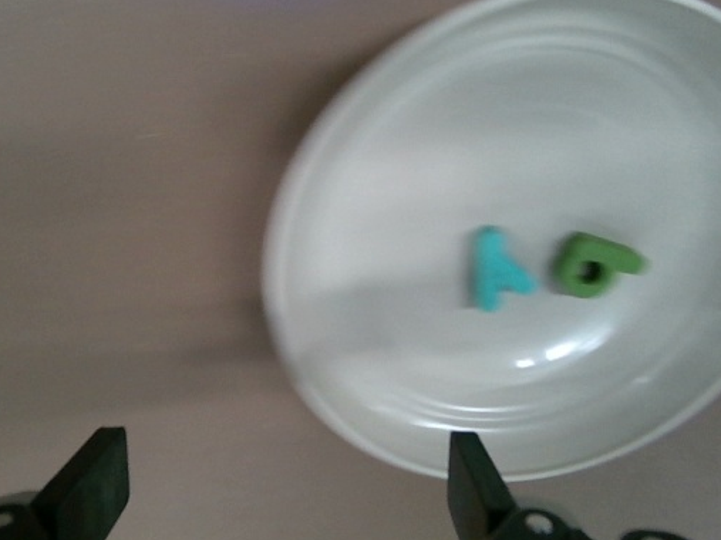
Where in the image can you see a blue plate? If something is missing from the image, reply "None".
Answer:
None
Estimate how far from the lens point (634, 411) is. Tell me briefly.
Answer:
Point (634, 411) lies at roughly 0.252 meters from the camera.
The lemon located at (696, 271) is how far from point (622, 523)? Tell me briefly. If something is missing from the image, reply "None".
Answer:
None
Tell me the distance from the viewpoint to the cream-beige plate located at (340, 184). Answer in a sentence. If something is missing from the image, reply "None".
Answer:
From where the picture was taken, the cream-beige plate located at (340, 184) is about 0.200 meters away.
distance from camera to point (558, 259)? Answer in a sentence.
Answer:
From where the picture was taken, point (558, 259) is about 0.224 meters away.
